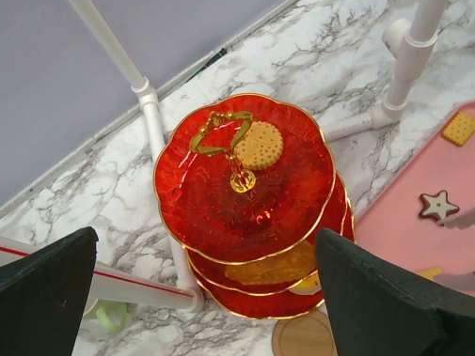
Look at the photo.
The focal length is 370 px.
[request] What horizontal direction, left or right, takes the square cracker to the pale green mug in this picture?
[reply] Left.
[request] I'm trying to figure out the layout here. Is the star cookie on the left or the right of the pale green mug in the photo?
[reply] Right.
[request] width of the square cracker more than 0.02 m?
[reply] Yes.
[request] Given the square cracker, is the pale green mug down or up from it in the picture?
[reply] Down.
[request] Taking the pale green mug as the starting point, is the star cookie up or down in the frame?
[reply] Up.
